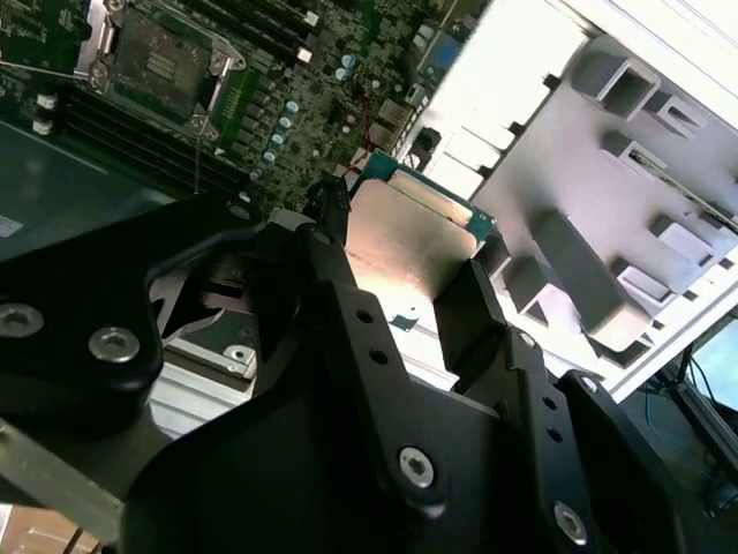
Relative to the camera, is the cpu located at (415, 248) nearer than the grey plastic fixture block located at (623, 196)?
Yes.
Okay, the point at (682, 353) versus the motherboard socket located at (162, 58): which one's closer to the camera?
The motherboard socket located at (162, 58).
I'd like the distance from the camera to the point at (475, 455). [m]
Approx. 0.081 meters.
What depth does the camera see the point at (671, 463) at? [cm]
Approx. 178.2 centimeters.
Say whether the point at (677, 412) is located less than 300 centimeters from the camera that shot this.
Yes.
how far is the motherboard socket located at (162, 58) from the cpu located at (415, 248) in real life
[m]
Approx. 0.263 meters.
